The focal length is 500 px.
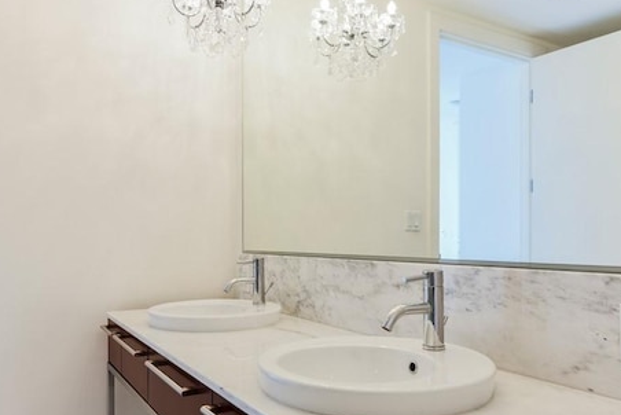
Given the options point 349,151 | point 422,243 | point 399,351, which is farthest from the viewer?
point 349,151

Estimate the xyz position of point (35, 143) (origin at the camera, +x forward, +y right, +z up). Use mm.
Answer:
(1831, -1002, 230)

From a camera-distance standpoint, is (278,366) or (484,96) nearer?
(278,366)

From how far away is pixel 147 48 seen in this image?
6.86 ft

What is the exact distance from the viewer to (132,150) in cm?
202

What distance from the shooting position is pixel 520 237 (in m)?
1.11

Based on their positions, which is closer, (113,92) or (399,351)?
(399,351)

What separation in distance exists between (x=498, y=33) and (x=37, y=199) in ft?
5.26

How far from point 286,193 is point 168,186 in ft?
1.63

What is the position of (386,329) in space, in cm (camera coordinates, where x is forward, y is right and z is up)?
(99, 15, -24)

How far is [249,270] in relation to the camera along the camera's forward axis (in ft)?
7.26

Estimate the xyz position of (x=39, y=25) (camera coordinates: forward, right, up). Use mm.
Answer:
(1868, -992, 662)

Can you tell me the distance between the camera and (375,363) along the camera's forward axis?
3.73ft

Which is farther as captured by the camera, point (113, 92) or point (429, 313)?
point (113, 92)

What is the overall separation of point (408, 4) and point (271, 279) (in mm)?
1086

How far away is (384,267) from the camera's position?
143 cm

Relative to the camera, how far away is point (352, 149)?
1748mm

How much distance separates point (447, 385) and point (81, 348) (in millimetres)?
1565

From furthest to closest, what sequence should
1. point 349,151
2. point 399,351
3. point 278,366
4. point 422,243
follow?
point 349,151, point 422,243, point 399,351, point 278,366

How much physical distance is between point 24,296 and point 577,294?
1760mm

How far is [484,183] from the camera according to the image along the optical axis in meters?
1.22

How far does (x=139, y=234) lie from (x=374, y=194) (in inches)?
39.0

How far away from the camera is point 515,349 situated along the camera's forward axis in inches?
41.4
